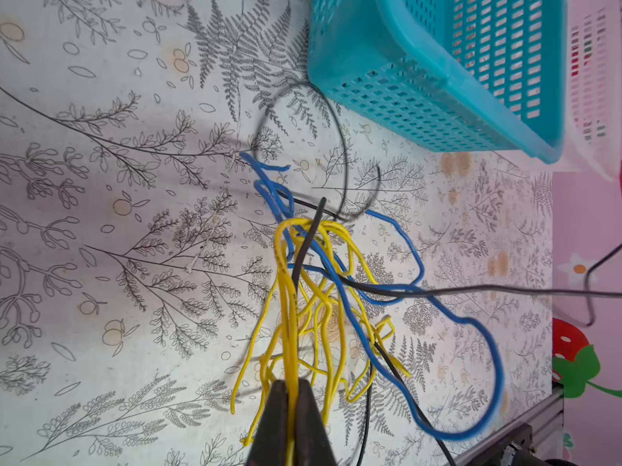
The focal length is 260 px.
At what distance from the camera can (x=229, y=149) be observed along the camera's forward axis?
7.17 inches

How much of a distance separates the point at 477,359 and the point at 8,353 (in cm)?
48.2

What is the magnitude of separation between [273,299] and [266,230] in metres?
0.050

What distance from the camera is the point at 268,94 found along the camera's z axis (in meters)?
0.203

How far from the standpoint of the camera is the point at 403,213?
0.966 ft

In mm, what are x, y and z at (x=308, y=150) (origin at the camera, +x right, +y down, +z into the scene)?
(-4, -64, 223)

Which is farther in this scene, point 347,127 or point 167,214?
point 347,127

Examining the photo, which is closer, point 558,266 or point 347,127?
point 347,127

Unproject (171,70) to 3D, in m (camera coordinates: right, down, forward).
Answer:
(-0.089, -0.096, 0.162)

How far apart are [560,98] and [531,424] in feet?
1.716

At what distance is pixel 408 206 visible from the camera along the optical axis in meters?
0.301

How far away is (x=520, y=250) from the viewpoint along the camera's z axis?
0.486 metres

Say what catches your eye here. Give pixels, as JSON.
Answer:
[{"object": "yellow cable", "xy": [289, 307]}]

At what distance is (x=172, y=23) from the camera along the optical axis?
16.5 centimetres

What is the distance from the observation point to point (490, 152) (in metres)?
0.425

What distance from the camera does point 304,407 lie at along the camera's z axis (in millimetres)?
75

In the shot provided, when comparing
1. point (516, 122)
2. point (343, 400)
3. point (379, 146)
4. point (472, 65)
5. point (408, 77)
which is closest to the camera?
point (408, 77)

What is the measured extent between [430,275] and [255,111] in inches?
10.21
